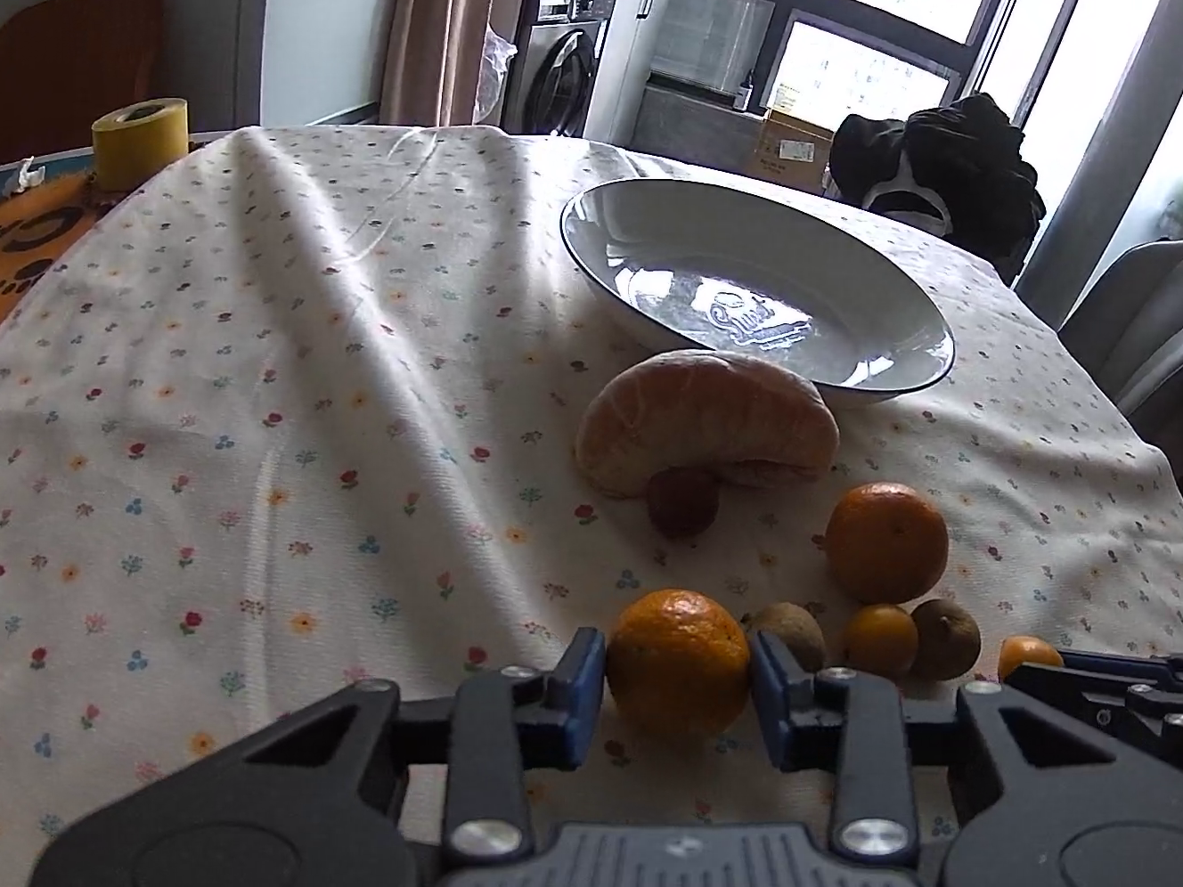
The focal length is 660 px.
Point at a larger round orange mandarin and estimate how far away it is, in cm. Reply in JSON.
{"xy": [677, 654], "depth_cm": 14.2}
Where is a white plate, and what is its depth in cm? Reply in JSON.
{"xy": [687, 264], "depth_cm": 36.2}
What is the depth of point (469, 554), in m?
0.187
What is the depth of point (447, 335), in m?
0.275
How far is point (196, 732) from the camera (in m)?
0.132
